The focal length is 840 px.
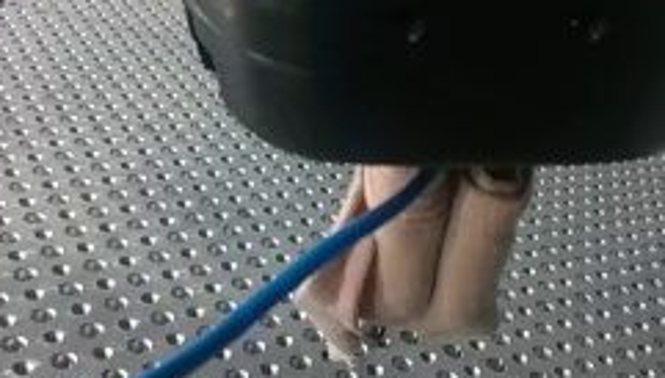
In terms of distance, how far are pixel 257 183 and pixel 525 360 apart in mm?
179

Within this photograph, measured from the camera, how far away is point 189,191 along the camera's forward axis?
1.459ft

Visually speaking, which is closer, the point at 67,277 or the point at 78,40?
the point at 67,277

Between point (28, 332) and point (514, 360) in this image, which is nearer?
point (28, 332)

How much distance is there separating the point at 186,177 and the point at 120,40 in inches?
7.78

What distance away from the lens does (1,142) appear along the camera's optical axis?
0.451 m

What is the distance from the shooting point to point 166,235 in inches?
15.90

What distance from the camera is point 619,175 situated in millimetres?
585

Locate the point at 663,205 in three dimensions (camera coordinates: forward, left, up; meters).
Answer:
(0.553, -0.222, -0.011)

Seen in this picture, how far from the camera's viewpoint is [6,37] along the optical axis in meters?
0.577

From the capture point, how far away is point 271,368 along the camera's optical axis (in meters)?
0.336

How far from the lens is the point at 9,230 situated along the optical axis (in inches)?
15.11

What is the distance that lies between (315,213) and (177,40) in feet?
0.808

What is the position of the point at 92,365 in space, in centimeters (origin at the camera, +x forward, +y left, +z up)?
(31.7, 9.0, -6.6)

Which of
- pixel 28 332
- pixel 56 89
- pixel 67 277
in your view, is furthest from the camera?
pixel 56 89

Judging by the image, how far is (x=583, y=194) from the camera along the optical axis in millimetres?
545

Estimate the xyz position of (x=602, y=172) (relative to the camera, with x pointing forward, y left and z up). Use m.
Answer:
(0.582, -0.190, 0.012)

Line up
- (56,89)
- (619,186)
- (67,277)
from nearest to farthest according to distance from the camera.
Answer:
(67,277) → (56,89) → (619,186)

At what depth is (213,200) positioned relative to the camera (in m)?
0.443

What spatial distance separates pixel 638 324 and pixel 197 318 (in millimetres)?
223

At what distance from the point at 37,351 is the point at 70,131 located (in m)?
0.191

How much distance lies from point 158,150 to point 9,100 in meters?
0.093

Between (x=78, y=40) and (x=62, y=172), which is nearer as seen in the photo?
(x=62, y=172)
